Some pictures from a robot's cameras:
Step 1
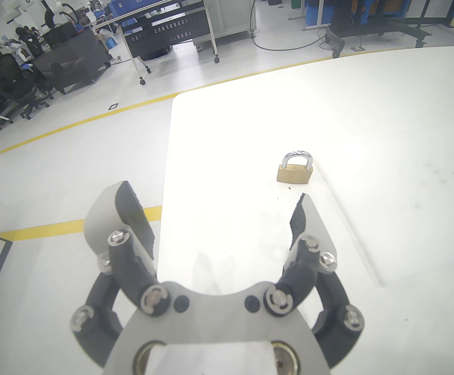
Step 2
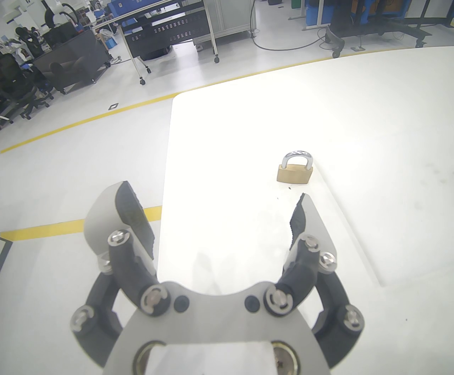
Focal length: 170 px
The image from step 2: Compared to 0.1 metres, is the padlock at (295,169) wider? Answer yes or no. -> no
